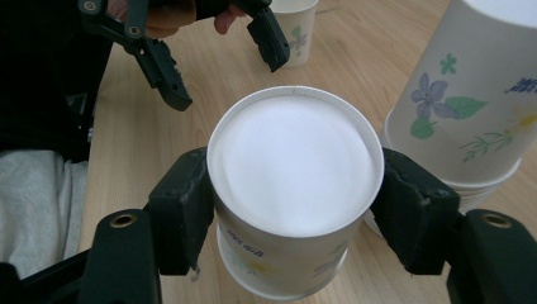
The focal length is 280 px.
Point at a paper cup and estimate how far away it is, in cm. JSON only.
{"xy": [461, 123], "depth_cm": 12.0}
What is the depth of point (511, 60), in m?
0.099
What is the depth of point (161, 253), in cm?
7.1
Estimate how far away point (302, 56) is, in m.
0.357
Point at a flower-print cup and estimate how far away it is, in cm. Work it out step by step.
Pixel: (295, 160)
Opposite edges: (208, 151), (357, 226)
Size in the image = √((357 − 208)² + (226 − 151)²) = 167 px
Physical size ≈ 5.0 cm
Distance = focal length × physical size / size in the image = 280 × 5.0 / 167 = 8.4 cm
